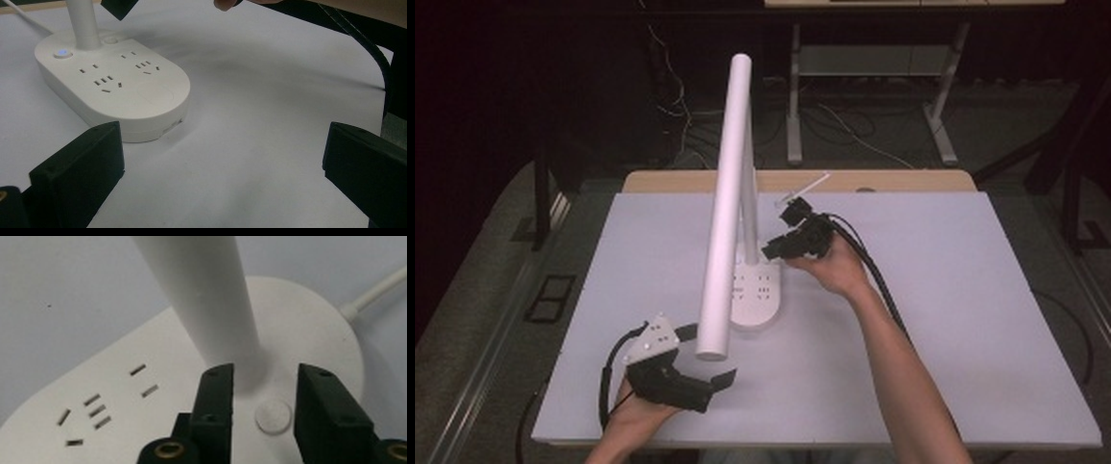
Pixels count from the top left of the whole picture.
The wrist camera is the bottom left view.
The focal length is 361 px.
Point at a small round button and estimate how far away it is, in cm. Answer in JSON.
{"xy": [273, 415], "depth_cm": 14.1}
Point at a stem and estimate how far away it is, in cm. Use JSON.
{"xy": [186, 251], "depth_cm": 7.7}
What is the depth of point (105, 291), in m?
0.229
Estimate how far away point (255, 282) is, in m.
0.174
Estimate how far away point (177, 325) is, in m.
0.170
